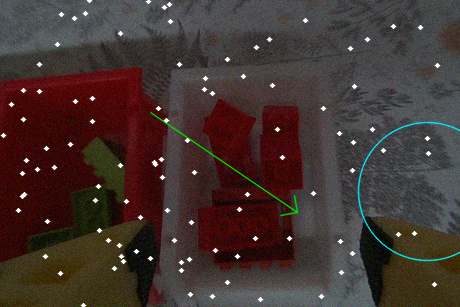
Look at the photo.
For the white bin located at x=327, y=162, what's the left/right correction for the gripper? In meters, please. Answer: right: 0.049
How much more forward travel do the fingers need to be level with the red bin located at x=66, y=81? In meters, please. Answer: 0.168
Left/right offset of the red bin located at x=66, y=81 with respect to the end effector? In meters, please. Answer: left: 0.149
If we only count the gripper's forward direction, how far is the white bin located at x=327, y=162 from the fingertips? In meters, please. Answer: 0.110
